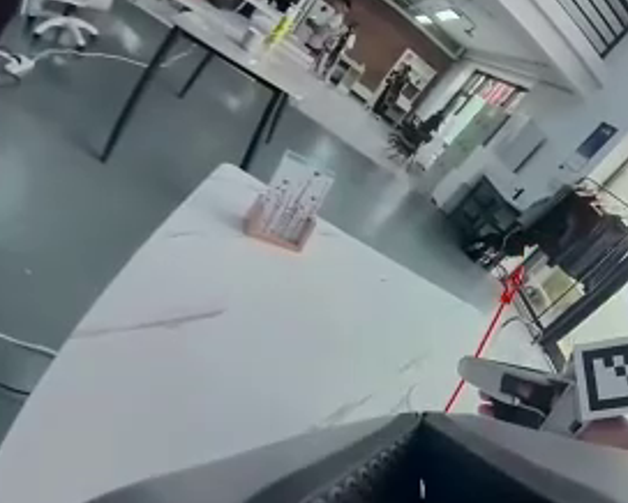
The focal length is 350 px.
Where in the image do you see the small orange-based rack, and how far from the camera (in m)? (282,204), 0.57 m
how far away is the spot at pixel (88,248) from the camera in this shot 1.33 m
